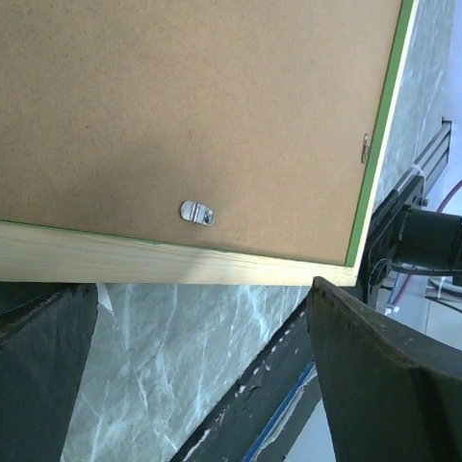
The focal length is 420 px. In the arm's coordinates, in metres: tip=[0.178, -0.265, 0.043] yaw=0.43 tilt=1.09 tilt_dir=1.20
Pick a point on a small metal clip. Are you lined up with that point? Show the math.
Small metal clip: pixel (196, 212)
Going straight down, the gripper lands at: (167, 273)
Gap right in the image: about 0.024 m
Gap up in the image: about 0.020 m
Image right, in the arm's axes = (cos(yaw), sin(yaw)) = (cos(0.43), sin(0.43)) = (0.909, 0.417)
Image up, in the arm's axes = (-sin(yaw), cos(yaw)) = (-0.417, 0.909)
Move = gap right * image right + gap up * image up = 0.024 * (0.909, 0.417) + 0.020 * (-0.417, 0.909) = (0.013, 0.028) m
Goal = tip + move = (0.178, -0.265) + (0.013, 0.028) = (0.191, -0.237) m
Distance to move = sqrt(0.013^2 + 0.028^2) = 0.031 m
Lined up (within 0.02 m)? 0.031 >= 0.02, so no
